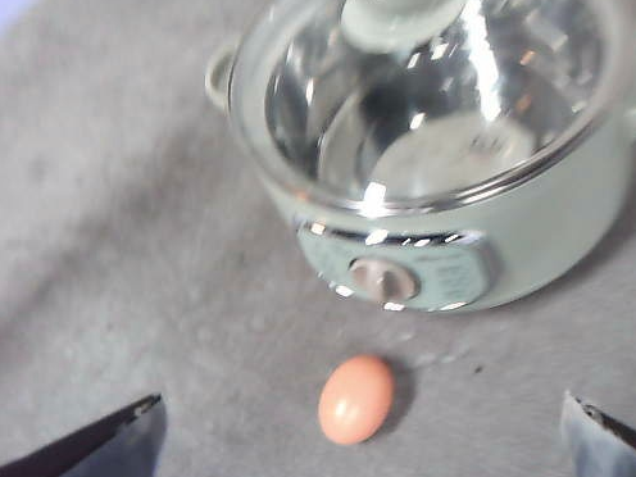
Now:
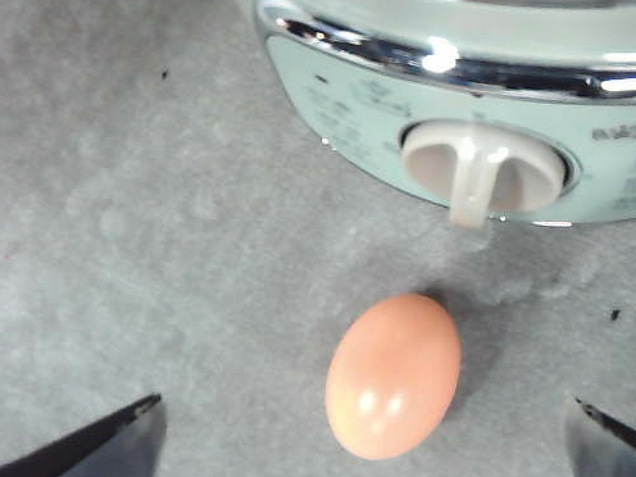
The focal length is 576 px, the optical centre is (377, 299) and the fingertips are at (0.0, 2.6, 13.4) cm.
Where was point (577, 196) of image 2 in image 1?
[424, 290]
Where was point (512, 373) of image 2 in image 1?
[425, 403]
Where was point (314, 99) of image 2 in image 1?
[316, 254]
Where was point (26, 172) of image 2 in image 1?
[156, 309]
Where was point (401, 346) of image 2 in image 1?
[360, 378]
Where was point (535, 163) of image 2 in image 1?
[397, 272]
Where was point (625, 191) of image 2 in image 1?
[442, 287]
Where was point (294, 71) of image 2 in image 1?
[307, 244]
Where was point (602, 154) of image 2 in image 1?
[422, 268]
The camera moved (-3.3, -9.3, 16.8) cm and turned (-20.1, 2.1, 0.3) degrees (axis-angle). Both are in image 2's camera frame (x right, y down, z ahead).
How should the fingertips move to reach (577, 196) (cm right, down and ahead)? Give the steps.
Match in image 1: (424, 290)
Lens distortion: small
Without the rotation = (424, 290) rotated by (20.1, -2.1, -0.3) degrees = (405, 78)
Shift in x = 405 - 577 = -172 px
Pixels from centre = 405 - 377 = 28 px
Depth = (focal length * move right - pixels from centre * move ahead) / shift = (576 * (-3.3) - 28 * 16.8) / (-172) = (-1900.8 - 470.4) / (-172) = -2371.2 / (-172) = 13.8 cm
Right of the camera = (x - centre x) * depth / focal length = (577 - 377) * 13.8 / 576 = 4.8 cm
Down from the camera = (y - centre y) * depth / focal length = (196 - 299) * 13.8 / 576 = -2.5 cm
Offset = (right, down, depth) - fingertips = (4.8, -2.5, 13.8) - (0.0, 2.6, 13.4) = (4.8, -5.1, 0.4) cm
Would closing now pinch that exact spot? no
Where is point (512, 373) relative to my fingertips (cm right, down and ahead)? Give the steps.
Match in image 1: (425, 403)
Lens distortion: small
Without the rotation = (425, 403) rotated by (20.1, -2.1, -0.3) degrees = (404, 199)
Shift in y = 199 - 373 = -174 px
Pixels from centre = 199 - 299 = -100 px
Depth = (focal length * move down - pixels from centre * move ahead) / shift = (576 * (-9.3) - (-100) * 16.8) / (-174) = (-5356.8 - (-1680)) / (-174) = -3676.8 / (-174) = 21.1 cm
Right of the camera = (x - centre x) * depth / focal length = (512 - 377) * 21.1 / 576 = 4.9 cm
Down from the camera = (y - centre y) * depth / focal length = (373 - 299) * 21.1 / 576 = 2.7 cm
Offset = (right, down, depth) - fingertips = (4.9, 2.7, 21.1) - (0.0, 2.6, 13.4) = (4.9, 0.1, 7.7) cm
Would closing now pinch that exact spot? no
